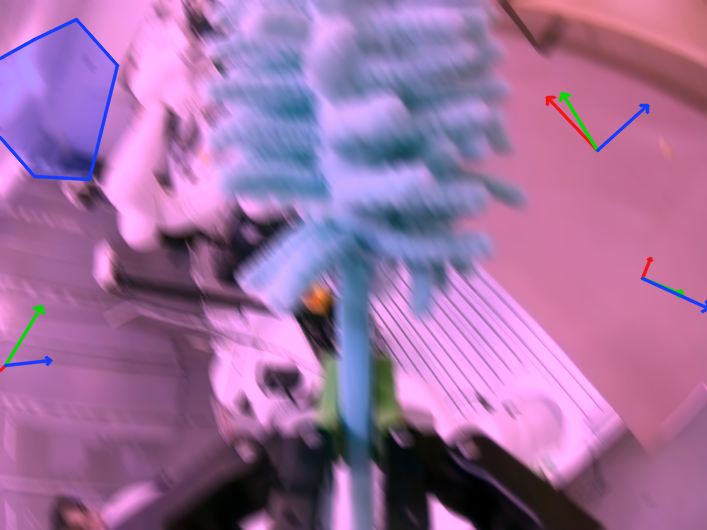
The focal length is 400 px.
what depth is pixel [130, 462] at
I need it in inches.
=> 106.9 inches
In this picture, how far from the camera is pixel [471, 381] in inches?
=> 32.2 inches
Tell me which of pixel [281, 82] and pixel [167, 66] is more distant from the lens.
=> pixel [167, 66]
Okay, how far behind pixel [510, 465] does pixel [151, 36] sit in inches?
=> 67.6 inches
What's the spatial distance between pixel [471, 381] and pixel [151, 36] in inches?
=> 92.3 inches
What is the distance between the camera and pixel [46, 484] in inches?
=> 79.7 inches
